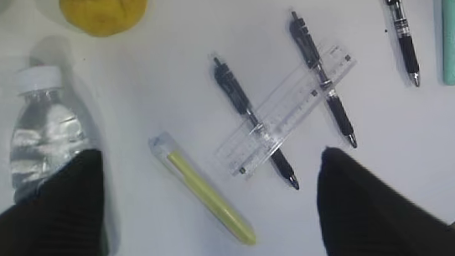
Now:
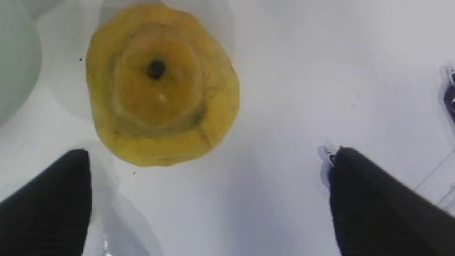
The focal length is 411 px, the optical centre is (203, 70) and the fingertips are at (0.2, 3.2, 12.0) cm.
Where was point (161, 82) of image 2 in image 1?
out of view
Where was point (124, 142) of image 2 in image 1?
[76, 5]
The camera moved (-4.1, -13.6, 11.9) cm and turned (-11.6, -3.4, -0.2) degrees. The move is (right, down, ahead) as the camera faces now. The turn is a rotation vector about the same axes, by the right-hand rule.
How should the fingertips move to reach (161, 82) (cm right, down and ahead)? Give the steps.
Same point in image 1: out of view, so can't triangulate
Estimated depth ~ 13.5 cm
Right of the camera = (x - centre x) * depth / focal length = (161 - 203) * 13.5 / 411 = -1.4 cm
Down from the camera = (y - centre y) * depth / focal length = (82 - 70) * 13.5 / 411 = 0.4 cm
Offset = (right, down, depth) - fingertips = (-1.4, 0.4, 13.5) - (0.2, 3.2, 12.0) = (-1.6, -2.8, 1.5) cm
Between the fingers? no
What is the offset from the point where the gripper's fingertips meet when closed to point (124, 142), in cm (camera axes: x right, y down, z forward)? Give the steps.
Same point in image 1: (76, 5)
Lens distortion: small
Without the rotation = (76, 5) rotated by (11.6, 3.4, 0.2) degrees = (97, -83)
Shift in y = -83 - 142 = -225 px
Pixels from centre = -83 - 70 = -153 px
Depth = (focal length * move down - pixels from centre * move ahead) / shift = (411 * (-13.6) - (-153) * 11.9) / (-225) = (-5589.6 - (-1820.7)) / (-225) = -3768.9 / (-225) = 16.8 cm
Right of the camera = (x - centre x) * depth / focal length = (124 - 203) * 16.8 / 411 = -3.2 cm
Down from the camera = (y - centre y) * depth / focal length = (142 - 70) * 16.8 / 411 = 2.9 cm
Offset = (right, down, depth) - fingertips = (-3.2, 2.9, 16.8) - (0.2, 3.2, 12.0) = (-3.4, -0.3, 4.8) cm
Between the fingers? no
